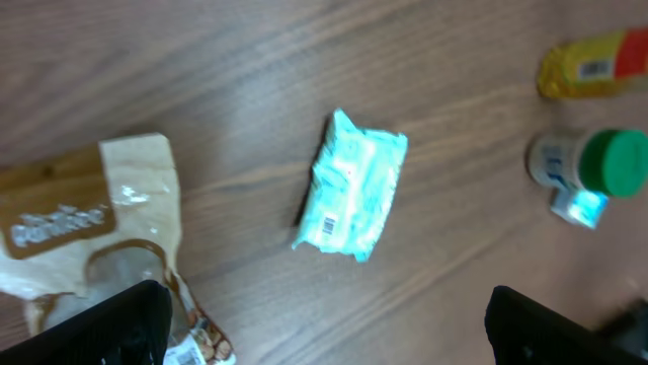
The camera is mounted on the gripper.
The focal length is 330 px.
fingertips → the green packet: 20 cm
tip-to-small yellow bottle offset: 26 cm right, 3 cm up, 26 cm forward
